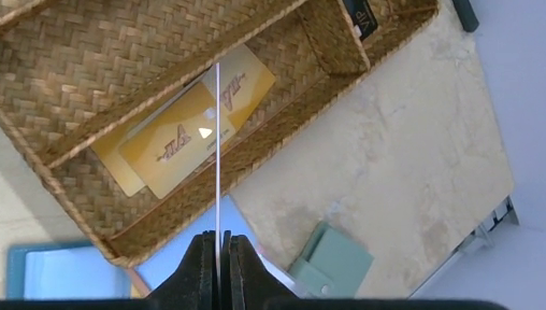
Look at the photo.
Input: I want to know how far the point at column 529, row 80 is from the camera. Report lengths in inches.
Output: 20.8 in
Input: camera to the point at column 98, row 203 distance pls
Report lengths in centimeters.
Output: 34.4 cm
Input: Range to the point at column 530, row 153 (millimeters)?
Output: 585 mm
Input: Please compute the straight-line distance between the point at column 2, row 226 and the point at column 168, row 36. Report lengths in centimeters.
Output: 18.4 cm
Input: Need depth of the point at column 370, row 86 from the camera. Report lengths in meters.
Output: 0.475 m
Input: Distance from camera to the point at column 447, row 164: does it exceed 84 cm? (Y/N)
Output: N
